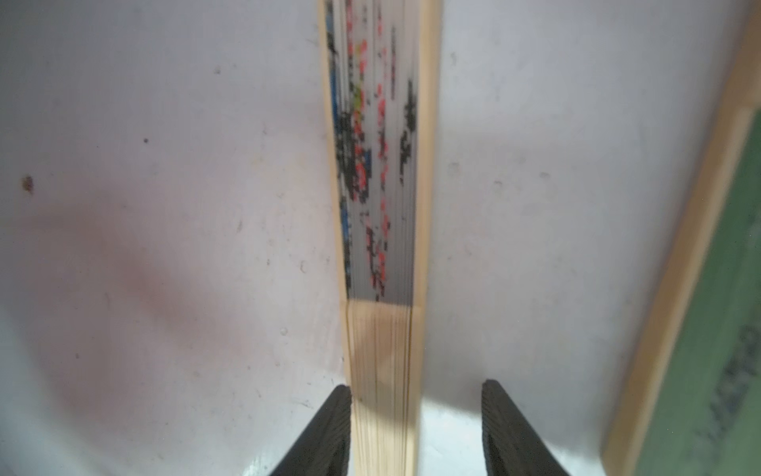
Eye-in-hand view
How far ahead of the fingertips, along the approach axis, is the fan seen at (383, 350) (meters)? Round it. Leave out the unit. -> 0.01
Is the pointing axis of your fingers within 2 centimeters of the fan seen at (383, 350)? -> Yes
